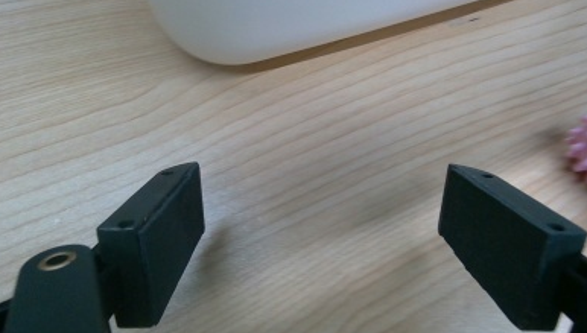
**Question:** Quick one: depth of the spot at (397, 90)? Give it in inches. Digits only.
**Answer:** 5.6

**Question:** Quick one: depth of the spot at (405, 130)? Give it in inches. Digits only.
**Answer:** 5.2

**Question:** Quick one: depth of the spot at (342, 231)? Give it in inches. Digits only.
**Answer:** 4.4

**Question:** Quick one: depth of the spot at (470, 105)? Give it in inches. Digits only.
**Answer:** 5.5

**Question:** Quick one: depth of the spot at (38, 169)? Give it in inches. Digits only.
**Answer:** 4.7

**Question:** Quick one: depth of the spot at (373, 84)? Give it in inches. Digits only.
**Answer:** 5.6

